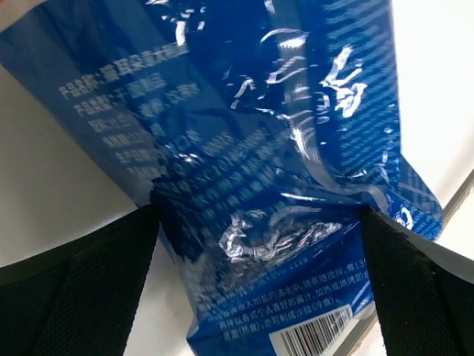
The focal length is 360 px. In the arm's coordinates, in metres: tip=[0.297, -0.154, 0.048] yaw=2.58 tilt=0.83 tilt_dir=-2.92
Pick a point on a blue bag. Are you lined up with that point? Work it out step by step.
Blue bag: at (280, 130)
Spot straight below the gripper: (256, 211)
Offset right in the picture ≈ -0.004 m
Offset up in the picture ≈ 0.038 m
Picture right, in the arm's axes = (cos(yaw), sin(yaw)) = (cos(2.58), sin(2.58)) = (-0.846, 0.533)
Picture up, in the arm's axes = (-sin(yaw), cos(yaw)) = (-0.533, -0.846)
Move = offset right × picture right + offset up × picture up = -0.004 × (-0.846, 0.533) + 0.038 × (-0.533, -0.846) = (-0.017, -0.034) m
New position = tip + move = (0.297, -0.154) + (-0.017, -0.034) = (0.280, -0.188) m
Distance to move = √((-0.017)² + (-0.034)²) = 0.038 m
Lined up (within 0.02 m)? 0.038 ≥ 0.02, so no
